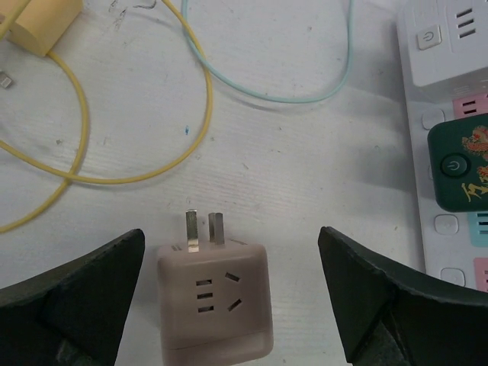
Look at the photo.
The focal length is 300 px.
The direction the yellow charger @ (46, 23) must move sideways to be horizontally centred in the image is right.
In the photo, the beige-pink cube adapter @ (213, 305) appears, relative to the yellow charger @ (46, 23), more to the right.
